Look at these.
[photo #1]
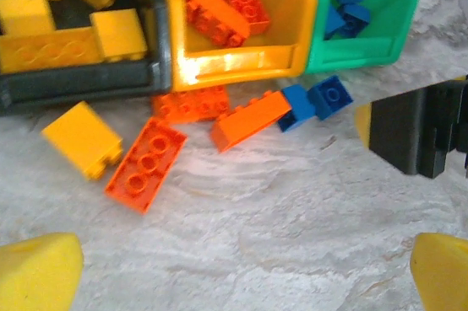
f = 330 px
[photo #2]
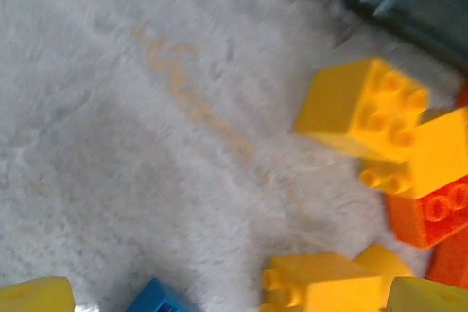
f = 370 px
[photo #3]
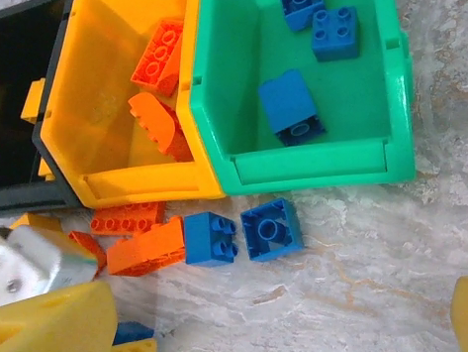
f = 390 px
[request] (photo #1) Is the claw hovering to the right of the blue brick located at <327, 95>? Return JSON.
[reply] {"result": false}
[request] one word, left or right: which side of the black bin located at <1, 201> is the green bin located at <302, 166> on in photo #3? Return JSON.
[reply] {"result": "right"}
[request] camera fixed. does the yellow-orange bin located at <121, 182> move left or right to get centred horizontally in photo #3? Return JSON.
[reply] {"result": "right"}
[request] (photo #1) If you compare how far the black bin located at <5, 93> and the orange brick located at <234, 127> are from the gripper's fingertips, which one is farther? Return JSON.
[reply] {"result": "black bin"}
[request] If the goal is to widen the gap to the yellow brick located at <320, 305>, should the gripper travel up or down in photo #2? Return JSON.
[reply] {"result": "up"}
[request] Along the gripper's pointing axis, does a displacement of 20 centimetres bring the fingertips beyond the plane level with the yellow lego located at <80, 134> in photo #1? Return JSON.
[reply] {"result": true}
